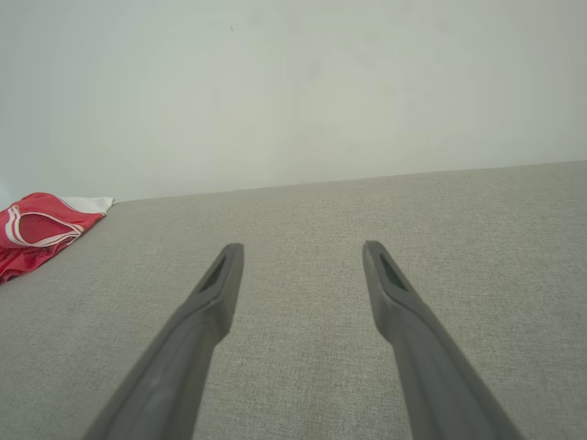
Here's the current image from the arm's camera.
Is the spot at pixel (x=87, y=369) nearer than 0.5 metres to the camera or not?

Yep

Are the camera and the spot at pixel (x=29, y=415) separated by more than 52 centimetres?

Nope

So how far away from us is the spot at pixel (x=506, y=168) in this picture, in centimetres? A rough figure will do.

39 centimetres

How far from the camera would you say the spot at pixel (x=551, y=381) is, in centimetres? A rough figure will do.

16 centimetres

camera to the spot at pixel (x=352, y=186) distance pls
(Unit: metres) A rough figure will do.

0.44 metres

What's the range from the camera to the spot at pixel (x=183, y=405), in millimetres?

63 millimetres

